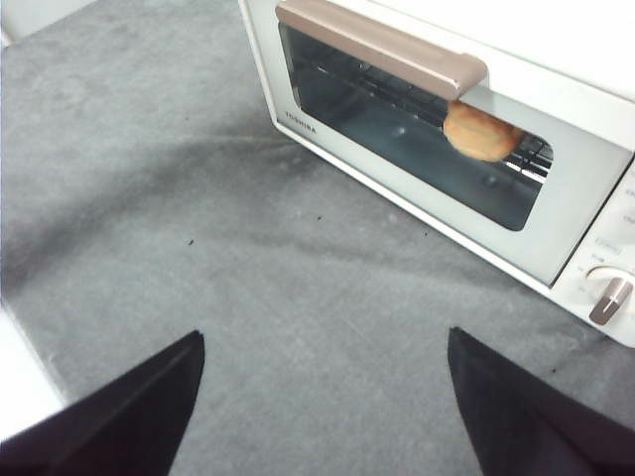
Question: Which image direction, right or left, takes a centred tool toward the knob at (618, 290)?
Answer: Right

Question: Does the knob sit sideways between the handle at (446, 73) and the image's left edge?
Answer: No

Question: Which way, left or right, should you tell someone standing behind the camera and facing the same way to turn so the handle is straight ahead?
Answer: Right

